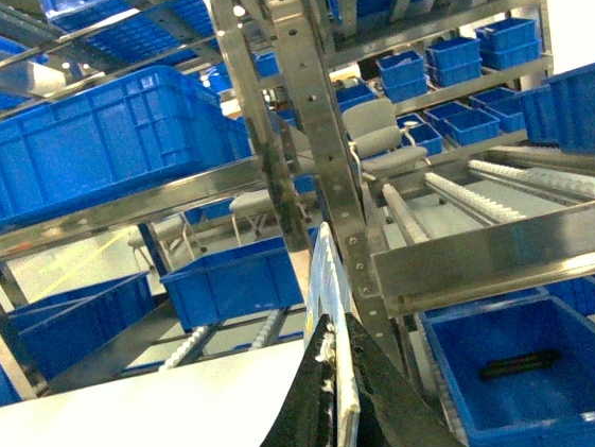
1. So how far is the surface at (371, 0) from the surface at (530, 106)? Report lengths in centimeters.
Just about 56.3 cm.
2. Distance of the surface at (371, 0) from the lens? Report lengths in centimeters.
I'd estimate 104.7 cm.
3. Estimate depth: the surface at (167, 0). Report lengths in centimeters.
It's roughly 85.8 cm from the lens.
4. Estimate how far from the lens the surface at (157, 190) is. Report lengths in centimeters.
Approximately 68.6 cm.
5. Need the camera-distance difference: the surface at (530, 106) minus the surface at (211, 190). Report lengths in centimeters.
by 55.5 cm
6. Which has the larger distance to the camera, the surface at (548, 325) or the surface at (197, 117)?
The surface at (548, 325) is the farther one.
